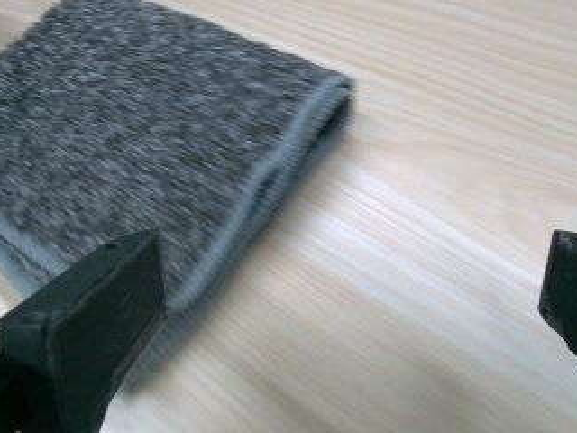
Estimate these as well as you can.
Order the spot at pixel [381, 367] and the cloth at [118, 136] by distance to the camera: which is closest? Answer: The spot at pixel [381, 367]
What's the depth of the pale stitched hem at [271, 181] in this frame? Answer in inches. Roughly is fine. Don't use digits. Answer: Five inches
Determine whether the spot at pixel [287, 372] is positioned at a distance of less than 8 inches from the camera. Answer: Yes
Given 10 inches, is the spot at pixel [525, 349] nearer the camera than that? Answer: Yes
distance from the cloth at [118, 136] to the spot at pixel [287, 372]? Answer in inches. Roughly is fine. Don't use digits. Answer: Four inches
